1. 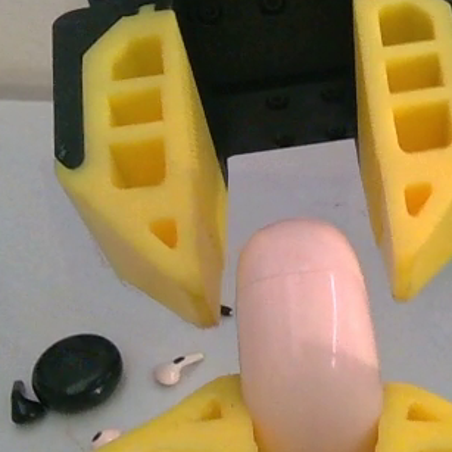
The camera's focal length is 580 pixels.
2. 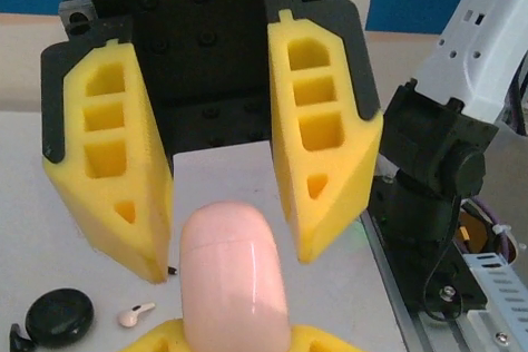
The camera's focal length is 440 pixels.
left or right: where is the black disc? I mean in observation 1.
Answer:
left
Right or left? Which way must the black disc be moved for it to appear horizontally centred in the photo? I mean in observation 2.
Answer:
right
